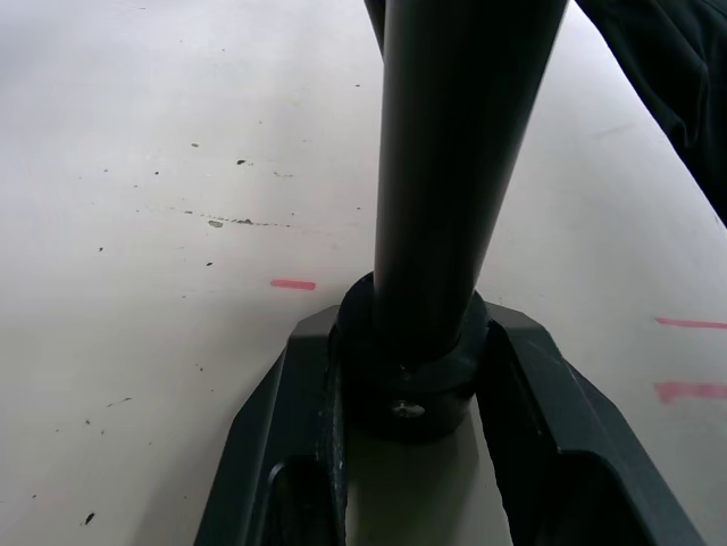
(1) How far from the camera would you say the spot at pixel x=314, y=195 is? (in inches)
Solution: It's about 5.2 in away.
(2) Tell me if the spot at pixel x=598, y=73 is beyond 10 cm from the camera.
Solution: yes
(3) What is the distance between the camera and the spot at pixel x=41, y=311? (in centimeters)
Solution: I'd say 9.9 cm.
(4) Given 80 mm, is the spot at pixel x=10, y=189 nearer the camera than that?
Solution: no
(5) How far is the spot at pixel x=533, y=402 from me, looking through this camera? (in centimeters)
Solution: Looks like 6.3 cm.
